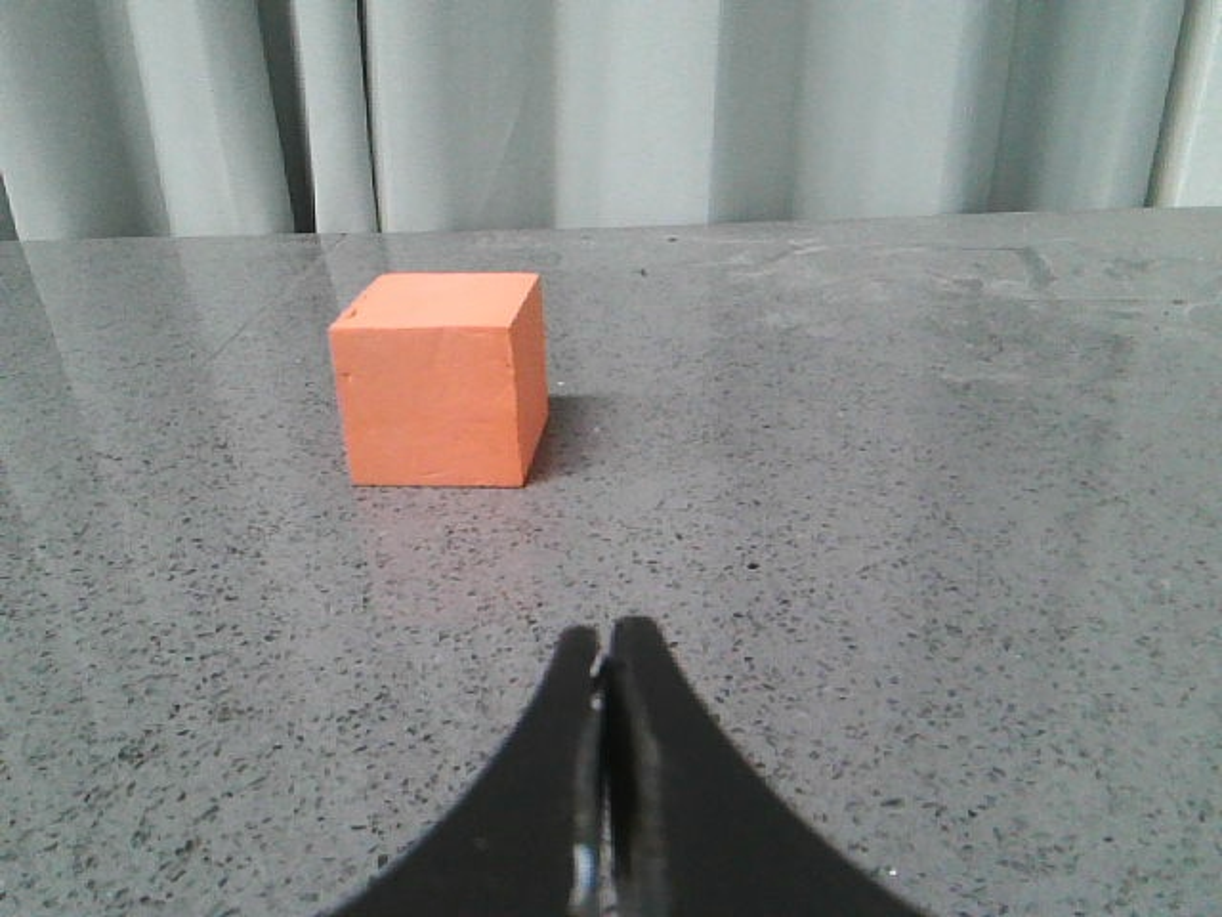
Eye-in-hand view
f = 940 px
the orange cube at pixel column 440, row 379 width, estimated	8 cm
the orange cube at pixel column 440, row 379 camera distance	31 cm
